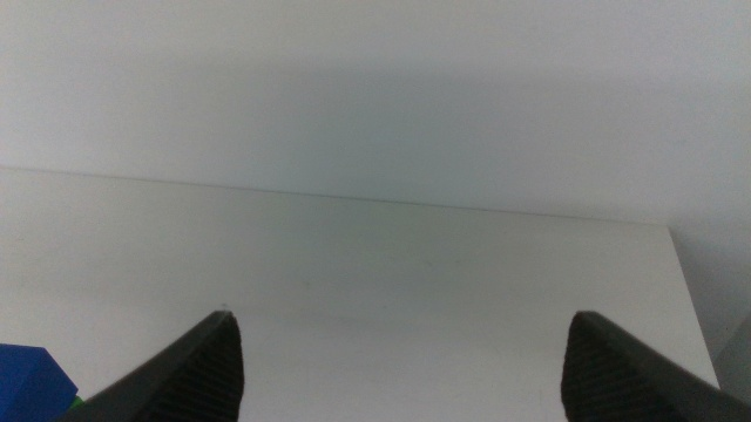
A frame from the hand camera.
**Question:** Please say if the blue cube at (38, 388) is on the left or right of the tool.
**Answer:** left

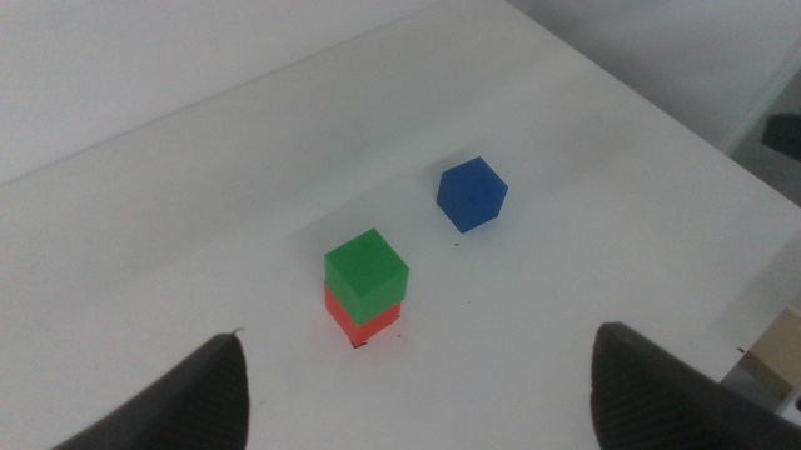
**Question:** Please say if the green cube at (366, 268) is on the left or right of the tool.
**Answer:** left

